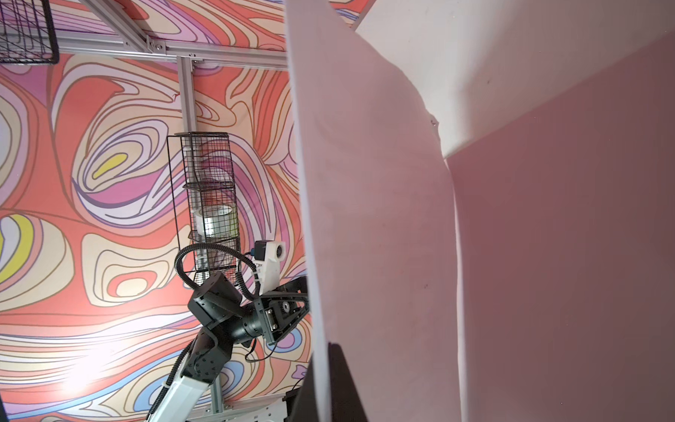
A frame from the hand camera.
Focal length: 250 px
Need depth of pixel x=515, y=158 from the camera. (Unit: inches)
From where the picture was taken, pixel x=515, y=158 is about 7.3 in away.
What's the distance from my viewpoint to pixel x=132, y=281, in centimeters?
The camera is separated from pixel x=132, y=281 by 68.4 cm.
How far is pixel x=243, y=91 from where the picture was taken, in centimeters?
Pixel x=243, y=91 has a depth from the camera of 69.9 cm.
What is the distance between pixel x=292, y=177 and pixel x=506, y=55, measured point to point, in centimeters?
The distance of pixel x=292, y=177 from pixel x=506, y=55 is about 63.9 cm.
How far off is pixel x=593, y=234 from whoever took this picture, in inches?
Pixel x=593, y=234 appears at a camera distance of 5.7 in.
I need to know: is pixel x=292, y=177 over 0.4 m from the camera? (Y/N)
Y.
